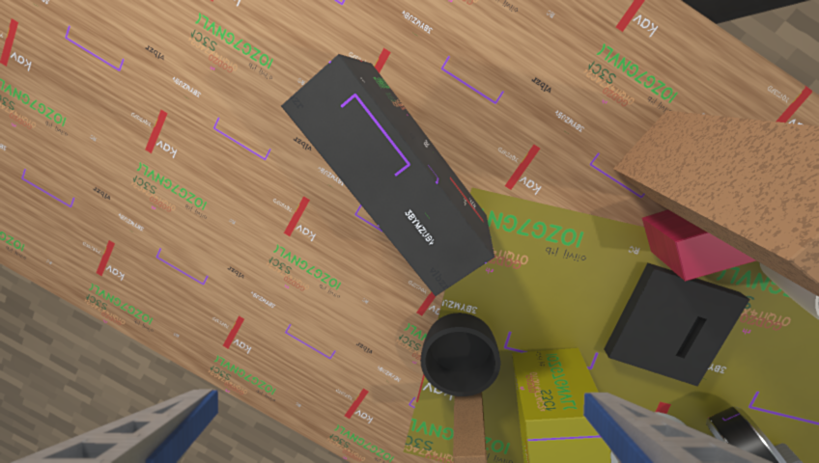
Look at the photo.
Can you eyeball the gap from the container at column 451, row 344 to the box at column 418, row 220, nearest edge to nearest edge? About 7.0 cm.
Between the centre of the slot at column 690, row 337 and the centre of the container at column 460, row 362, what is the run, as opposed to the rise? About 21.6 cm.
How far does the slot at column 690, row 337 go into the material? About 1.0 cm.
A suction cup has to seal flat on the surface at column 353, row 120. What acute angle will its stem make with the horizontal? About 90°.
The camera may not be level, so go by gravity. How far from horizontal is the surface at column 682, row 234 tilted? About 88°.
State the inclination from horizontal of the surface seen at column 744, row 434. About 72°.
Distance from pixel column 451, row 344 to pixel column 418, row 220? About 20.1 cm.
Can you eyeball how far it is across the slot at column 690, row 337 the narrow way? About 0.9 cm.
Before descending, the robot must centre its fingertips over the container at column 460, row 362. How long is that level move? About 18.0 cm.
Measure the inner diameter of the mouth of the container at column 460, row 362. About 6.7 cm.
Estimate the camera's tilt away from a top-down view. About 18°.
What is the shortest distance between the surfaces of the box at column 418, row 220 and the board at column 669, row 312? About 15.7 cm.
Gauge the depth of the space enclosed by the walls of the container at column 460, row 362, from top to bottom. About 3.1 cm.
